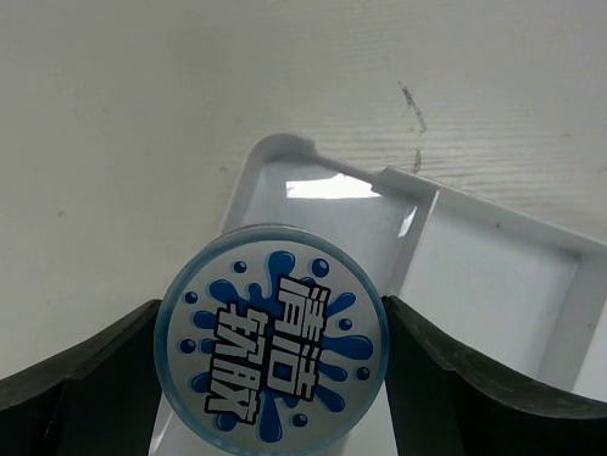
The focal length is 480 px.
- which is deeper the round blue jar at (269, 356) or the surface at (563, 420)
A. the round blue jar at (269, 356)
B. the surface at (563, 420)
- A
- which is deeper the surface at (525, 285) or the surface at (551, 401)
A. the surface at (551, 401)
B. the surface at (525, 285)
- B
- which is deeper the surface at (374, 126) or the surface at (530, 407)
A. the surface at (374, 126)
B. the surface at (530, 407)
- A
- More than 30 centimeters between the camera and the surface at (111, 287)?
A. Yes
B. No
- B
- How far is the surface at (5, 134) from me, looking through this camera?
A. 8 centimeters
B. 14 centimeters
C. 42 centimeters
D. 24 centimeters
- D
